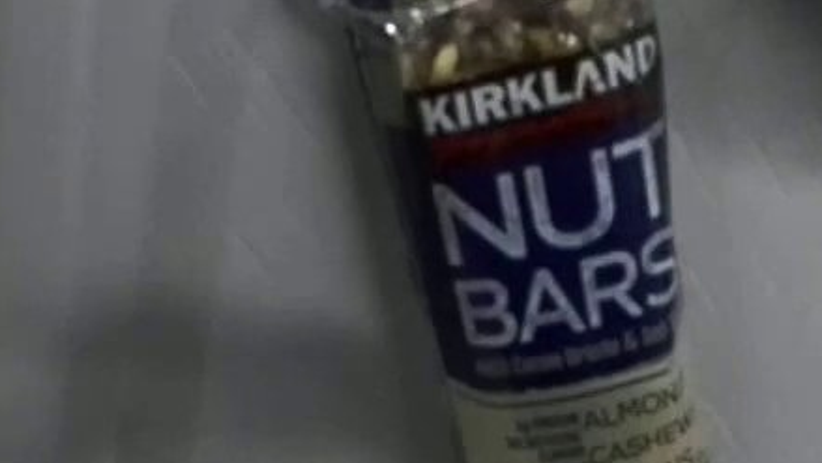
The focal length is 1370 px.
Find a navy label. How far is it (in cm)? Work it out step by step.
Location: (543, 169)
Opposite edges: (410, 234), (669, 202)
Size in the image = sqrt((669 - 410)**2 + (234 - 202)**2) = 261 px
Real size ~ 3.3 cm
Depth = focal length * real size / size in the image = 1370 * 3.3 / 261 = 17.3 cm
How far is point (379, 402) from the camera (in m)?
0.209
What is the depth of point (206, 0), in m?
0.179
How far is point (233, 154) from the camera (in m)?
0.189
